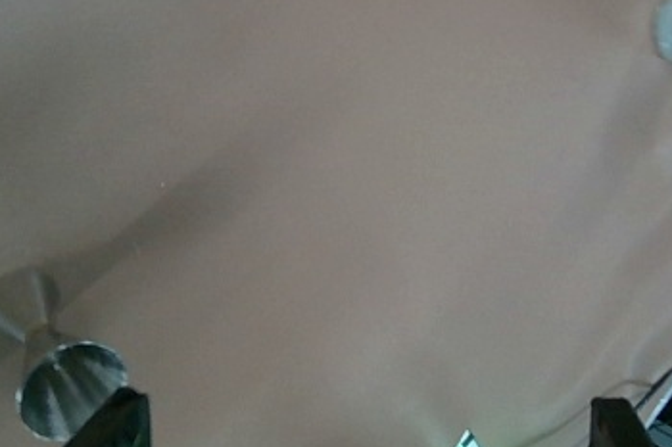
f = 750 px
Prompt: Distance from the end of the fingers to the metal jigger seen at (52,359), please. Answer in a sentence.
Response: The straight-line distance between the gripper tips and the metal jigger seen at (52,359) is 10 inches.

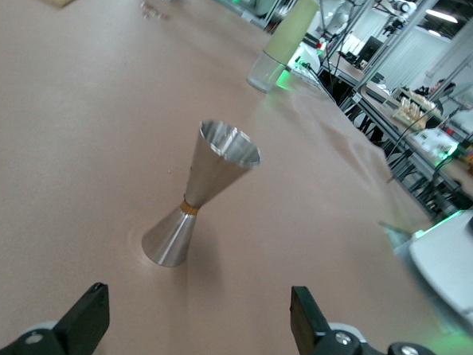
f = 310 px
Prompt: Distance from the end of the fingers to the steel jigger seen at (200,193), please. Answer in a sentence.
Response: The straight-line distance between the gripper tips and the steel jigger seen at (200,193) is 3 inches.

